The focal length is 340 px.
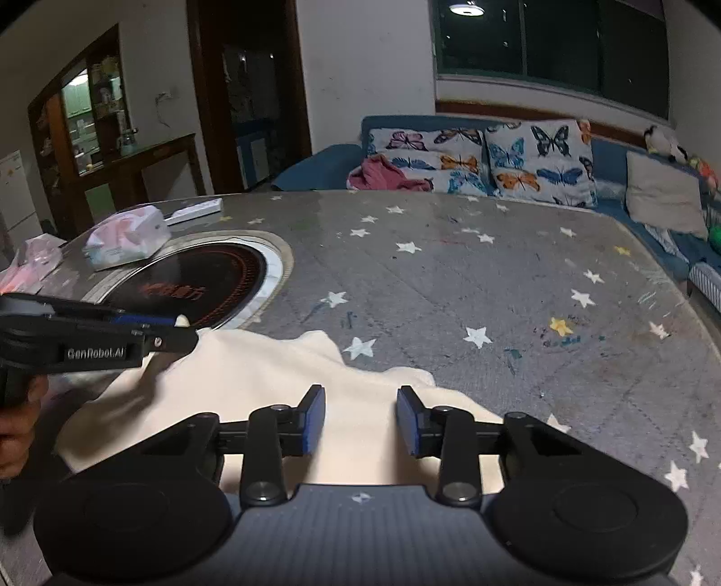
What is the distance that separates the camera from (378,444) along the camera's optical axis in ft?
0.469

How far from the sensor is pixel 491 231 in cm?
38.9

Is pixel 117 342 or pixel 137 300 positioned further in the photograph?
pixel 137 300

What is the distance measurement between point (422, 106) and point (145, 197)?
223.4cm

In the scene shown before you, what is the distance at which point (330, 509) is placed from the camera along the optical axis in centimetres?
5.2

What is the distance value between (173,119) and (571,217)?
105.08 inches

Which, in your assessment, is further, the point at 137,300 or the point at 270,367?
the point at 137,300

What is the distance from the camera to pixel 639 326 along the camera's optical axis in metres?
0.227

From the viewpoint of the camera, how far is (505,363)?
0.708ft

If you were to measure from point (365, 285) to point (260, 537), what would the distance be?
0.894ft

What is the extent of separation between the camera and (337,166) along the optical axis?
1.372 m

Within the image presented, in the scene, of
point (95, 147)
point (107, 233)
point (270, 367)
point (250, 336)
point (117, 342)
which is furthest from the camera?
point (95, 147)

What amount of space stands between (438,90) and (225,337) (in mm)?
2329

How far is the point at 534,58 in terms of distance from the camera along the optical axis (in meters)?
1.698

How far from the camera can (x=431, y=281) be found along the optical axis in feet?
1.001

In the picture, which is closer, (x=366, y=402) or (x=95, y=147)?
(x=366, y=402)

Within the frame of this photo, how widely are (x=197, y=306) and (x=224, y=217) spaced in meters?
0.262

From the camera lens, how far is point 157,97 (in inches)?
72.09

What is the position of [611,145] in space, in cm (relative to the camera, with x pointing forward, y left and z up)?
(129.0, -138.7, 91.9)

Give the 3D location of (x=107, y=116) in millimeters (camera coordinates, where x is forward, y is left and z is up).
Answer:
(2088, 2422, 1875)

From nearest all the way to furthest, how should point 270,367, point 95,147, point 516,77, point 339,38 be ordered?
point 270,367 < point 339,38 < point 516,77 < point 95,147

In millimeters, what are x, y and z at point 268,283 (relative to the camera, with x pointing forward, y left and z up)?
(334, 95, 29)

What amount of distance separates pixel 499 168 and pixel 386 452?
1.710 m
